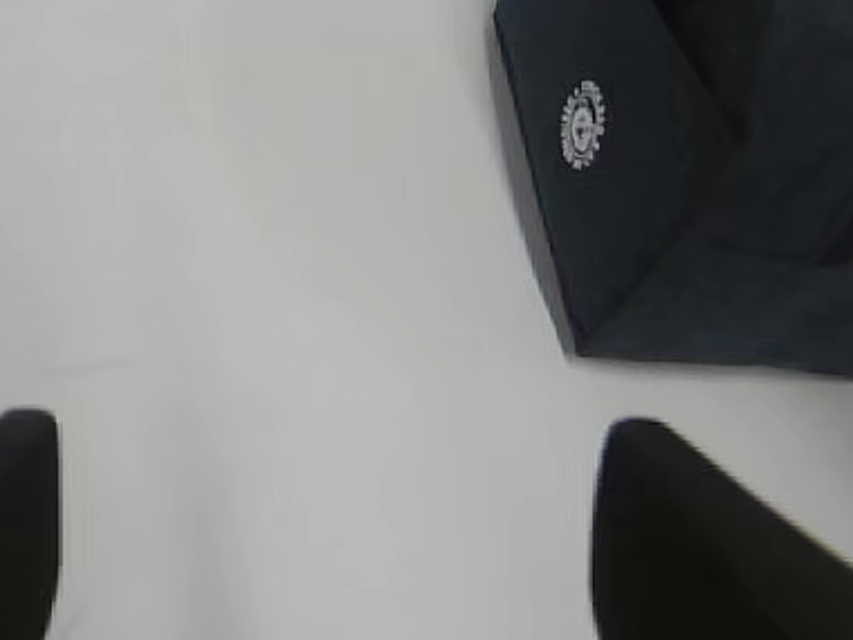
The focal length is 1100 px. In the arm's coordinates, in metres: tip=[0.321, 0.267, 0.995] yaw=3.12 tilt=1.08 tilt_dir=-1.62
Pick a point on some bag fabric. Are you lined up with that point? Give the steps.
Bag fabric: at (759, 3)
Where the gripper would land if lowered vertically: below the picture
Offset right in the picture ~ 0.134 m
Offset up in the picture ~ 0.201 m
Picture right, in the arm's axes = (cos(yaw), sin(yaw)) = (cos(3.12), sin(3.12)) = (-1.000, 0.022)
Picture up, in the arm's axes = (-sin(yaw), cos(yaw)) = (-0.022, -1.000)
Move = offset right * picture right + offset up * picture up = 0.134 * (-1.000, 0.022) + 0.201 * (-0.022, -1.000) = (-0.138, -0.198) m
Target = tip + move = (0.321, 0.267) + (-0.138, -0.198) = (0.183, 0.069) m
Distance to move = sqrt((-0.138)**2 + (-0.198)**2) = 0.241 m
Lined up (within 0.02 m)? 0.241 >= 0.02, so no
